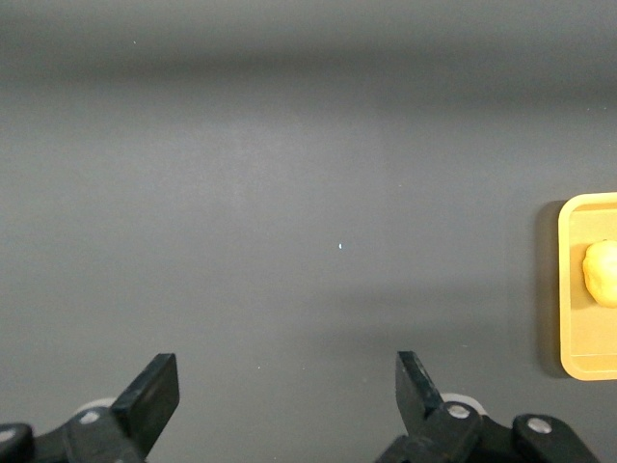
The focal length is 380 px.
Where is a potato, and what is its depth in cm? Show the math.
Position in the image: (602, 272)
Edges: (599, 241), (599, 305)
Span in the image = 305 - 241 = 64 px
Real span ~ 8.9 cm
Depth = focal length * real span / span in the image = 380 * 8.9 / 64 = 52.8 cm
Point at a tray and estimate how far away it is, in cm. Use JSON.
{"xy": [577, 358], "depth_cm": 54.3}
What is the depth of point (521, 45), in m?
0.526
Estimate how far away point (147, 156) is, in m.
0.546
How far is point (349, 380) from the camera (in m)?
0.562
